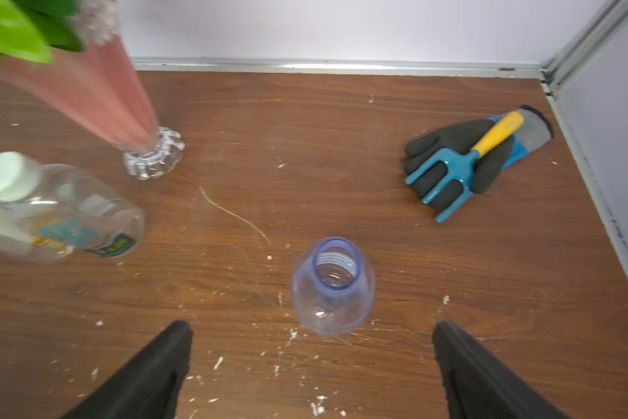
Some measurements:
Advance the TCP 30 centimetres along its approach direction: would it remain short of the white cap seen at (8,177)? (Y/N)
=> N
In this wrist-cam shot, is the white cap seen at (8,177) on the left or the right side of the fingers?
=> left
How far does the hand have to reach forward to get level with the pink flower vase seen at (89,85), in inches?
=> ~8.6 inches
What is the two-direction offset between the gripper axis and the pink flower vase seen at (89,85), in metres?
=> left 0.219 metres and up 0.053 metres
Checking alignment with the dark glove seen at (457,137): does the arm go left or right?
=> right
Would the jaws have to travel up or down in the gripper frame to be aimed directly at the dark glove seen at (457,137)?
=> down
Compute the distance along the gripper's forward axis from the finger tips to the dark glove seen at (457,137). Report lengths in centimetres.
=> ~34.3 centimetres
